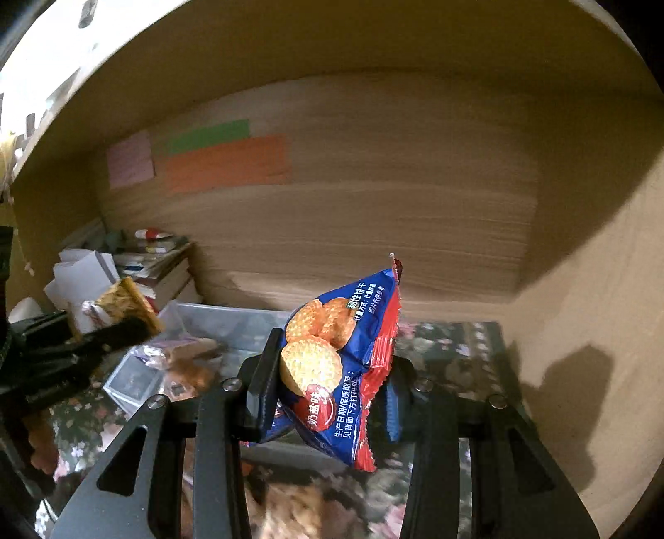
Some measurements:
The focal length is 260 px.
**What is the distance between the camera and point (x=262, y=256)? (Unit: centimeters)**
About 36.3 centimetres

**distance camera point (x=272, y=321)
(Unit: centimeters)**
About 29.5 centimetres

**Find the depth of point (x=280, y=142). (Unit: centimeters)**
About 27.2 centimetres

**Please identify which of point (x=511, y=108) and point (x=525, y=185) is nearest the camera.**
Point (x=511, y=108)

**Find which of point (x=108, y=208) and point (x=382, y=77) lies farther from the camera.**
Point (x=108, y=208)

**How far is point (x=272, y=321) to point (x=280, y=142)? (Unit: centimeters)**
About 21.3 centimetres

